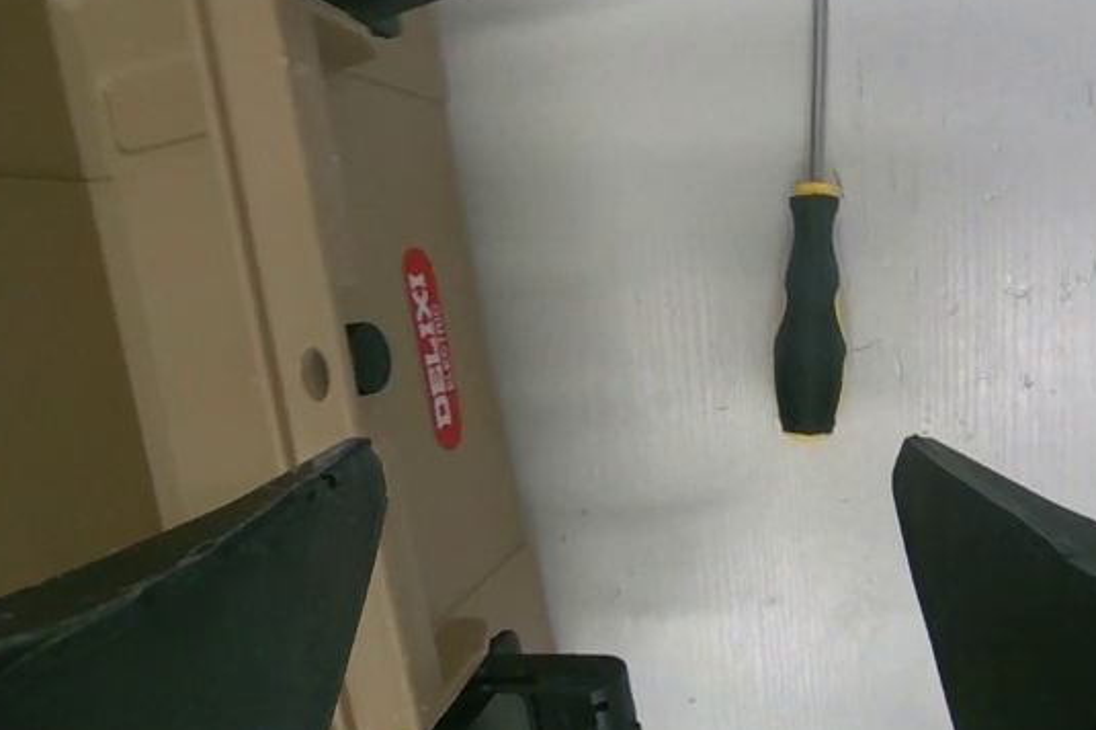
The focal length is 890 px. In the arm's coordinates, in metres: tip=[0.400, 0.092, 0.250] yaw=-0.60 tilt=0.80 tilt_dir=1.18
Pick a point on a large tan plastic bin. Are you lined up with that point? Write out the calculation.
Large tan plastic bin: at (271, 148)
Going straight down, the gripper lands at: (766, 324)
Offset right in the picture ≈ -0.112 m
Offset up in the picture ≈ 0.059 m
Picture right, in the arm's axes = (cos(yaw), sin(yaw)) = (cos(-0.60), sin(-0.60)) = (0.825, -0.565)
Picture up, in the arm's axes = (-sin(yaw), cos(yaw)) = (0.565, 0.825)
Move = offset right × picture right + offset up × picture up = -0.112 × (0.825, -0.565) + 0.059 × (0.565, 0.825) = (-0.059, 0.112) m
Target = tip + move = (0.400, 0.092) + (-0.059, 0.112) = (0.341, 0.204) m
Length of the move = √((-0.059)² + 0.112²) = 0.127 m
Lined up (within 0.02 m)? 0.127 ≥ 0.02, so no
